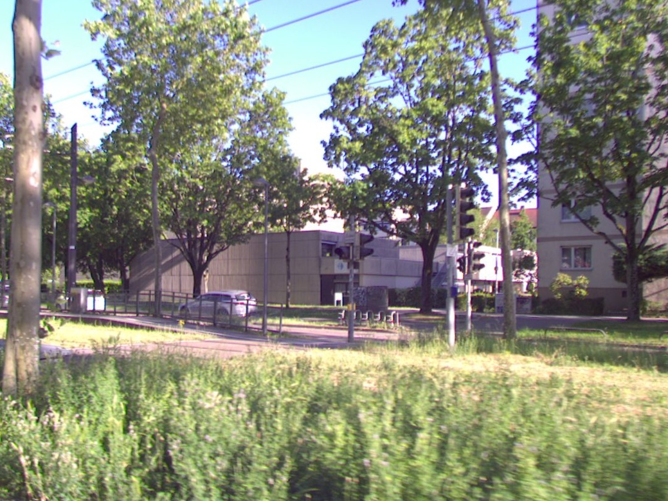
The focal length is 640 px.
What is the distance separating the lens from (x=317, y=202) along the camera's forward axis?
3340cm

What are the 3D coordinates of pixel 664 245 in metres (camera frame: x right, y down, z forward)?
(15.10, -0.19, 31.29)

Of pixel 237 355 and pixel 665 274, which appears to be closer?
pixel 237 355

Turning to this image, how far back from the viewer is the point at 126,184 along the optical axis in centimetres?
4226

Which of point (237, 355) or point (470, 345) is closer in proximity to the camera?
point (237, 355)

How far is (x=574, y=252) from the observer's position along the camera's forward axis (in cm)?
3888

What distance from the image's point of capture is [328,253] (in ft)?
167

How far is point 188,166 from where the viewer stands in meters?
40.1

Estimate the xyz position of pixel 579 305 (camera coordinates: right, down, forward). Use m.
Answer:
(12.22, 2.68, 33.65)

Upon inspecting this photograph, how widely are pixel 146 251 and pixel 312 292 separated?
13719 mm

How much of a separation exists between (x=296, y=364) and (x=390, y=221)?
24829mm

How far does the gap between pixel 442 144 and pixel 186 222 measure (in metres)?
19.1

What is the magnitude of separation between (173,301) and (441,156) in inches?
814

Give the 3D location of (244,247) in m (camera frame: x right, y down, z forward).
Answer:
(-7.46, -0.28, 52.68)

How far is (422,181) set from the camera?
31236 mm

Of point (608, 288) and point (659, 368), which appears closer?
point (659, 368)

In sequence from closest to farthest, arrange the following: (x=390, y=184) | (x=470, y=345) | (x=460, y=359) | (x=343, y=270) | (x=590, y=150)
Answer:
(x=460, y=359) → (x=470, y=345) → (x=590, y=150) → (x=390, y=184) → (x=343, y=270)

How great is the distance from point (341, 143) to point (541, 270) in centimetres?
1638

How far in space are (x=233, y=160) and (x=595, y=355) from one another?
3604cm

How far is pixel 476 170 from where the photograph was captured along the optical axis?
3022 centimetres

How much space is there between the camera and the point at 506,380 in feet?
29.2

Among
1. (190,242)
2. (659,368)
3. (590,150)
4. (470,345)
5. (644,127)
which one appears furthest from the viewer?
(190,242)

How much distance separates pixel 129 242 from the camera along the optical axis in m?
47.3
